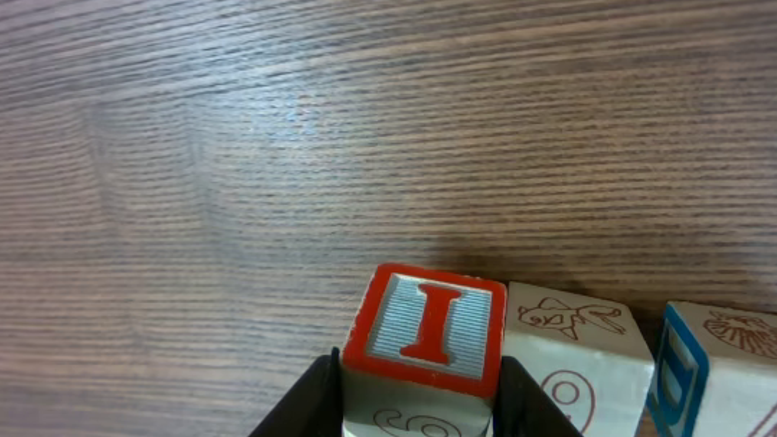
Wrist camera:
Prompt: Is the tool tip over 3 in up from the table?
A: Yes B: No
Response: B

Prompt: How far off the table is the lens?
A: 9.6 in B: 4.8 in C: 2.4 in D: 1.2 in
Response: B

